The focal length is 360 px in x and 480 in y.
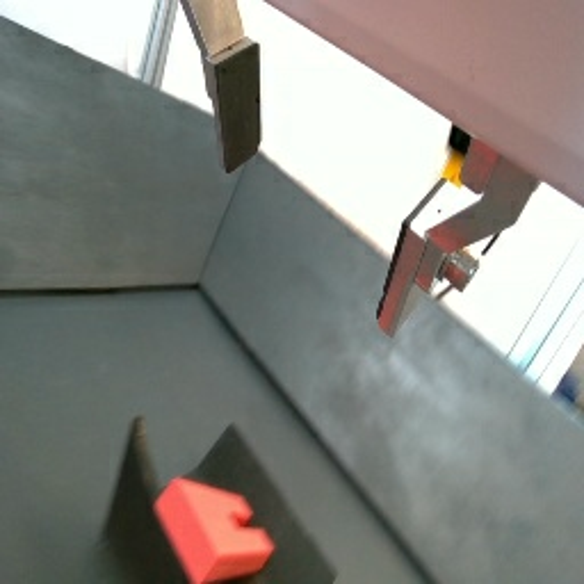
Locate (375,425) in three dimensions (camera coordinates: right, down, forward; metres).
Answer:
(0.100, 0.109, 0.394)

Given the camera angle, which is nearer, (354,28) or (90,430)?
(354,28)

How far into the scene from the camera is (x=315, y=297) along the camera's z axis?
0.473 meters

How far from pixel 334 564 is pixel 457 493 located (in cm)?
14.5

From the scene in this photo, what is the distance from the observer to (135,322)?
399mm

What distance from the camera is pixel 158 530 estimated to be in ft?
0.644

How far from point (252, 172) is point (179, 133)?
0.133 m

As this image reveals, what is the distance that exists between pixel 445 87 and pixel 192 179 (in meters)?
0.481

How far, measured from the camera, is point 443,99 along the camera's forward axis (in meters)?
0.073

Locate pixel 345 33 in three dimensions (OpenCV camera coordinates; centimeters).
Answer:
(1.4, -4.6, 8.2)

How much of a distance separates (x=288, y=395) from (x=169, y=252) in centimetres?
21.1

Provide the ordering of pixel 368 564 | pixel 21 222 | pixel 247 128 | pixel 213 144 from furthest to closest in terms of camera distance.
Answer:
pixel 213 144 > pixel 21 222 > pixel 368 564 > pixel 247 128

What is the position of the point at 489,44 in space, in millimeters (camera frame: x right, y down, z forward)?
(36, -33, 63)

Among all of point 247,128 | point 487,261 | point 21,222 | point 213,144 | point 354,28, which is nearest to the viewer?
point 354,28

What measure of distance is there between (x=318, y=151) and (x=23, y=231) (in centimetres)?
44.9

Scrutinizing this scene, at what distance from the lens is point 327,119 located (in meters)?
0.627

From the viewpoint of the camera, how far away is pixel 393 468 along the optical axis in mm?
373

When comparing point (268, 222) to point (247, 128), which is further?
point (268, 222)

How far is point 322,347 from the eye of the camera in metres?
0.441

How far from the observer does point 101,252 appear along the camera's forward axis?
1.319ft

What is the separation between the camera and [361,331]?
0.444 metres

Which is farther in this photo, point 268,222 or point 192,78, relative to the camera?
point 192,78

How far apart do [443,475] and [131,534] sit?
299 mm
